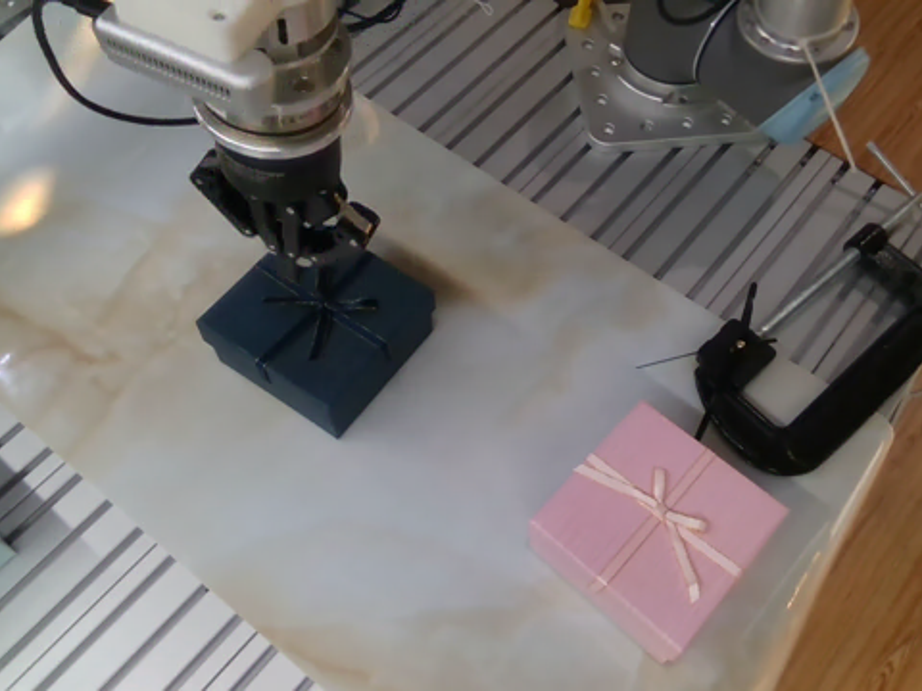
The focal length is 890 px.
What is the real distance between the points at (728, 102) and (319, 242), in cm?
52.1
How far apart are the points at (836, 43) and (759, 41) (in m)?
0.069
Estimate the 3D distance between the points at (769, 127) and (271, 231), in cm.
54.1
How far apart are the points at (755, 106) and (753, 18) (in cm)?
9.0
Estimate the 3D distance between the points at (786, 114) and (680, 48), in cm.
13.7
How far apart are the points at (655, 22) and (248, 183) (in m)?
0.573
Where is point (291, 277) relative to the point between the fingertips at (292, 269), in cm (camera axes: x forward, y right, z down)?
-1.3, 0.1, 0.7
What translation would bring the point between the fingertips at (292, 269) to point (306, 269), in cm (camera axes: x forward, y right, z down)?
-1.8, 1.4, 0.2
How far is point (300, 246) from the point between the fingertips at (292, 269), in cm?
5.7
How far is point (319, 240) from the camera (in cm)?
61.0
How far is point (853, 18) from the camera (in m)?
0.805
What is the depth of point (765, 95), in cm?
87.5
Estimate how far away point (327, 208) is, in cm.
56.0
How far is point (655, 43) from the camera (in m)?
0.953
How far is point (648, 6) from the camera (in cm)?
92.9
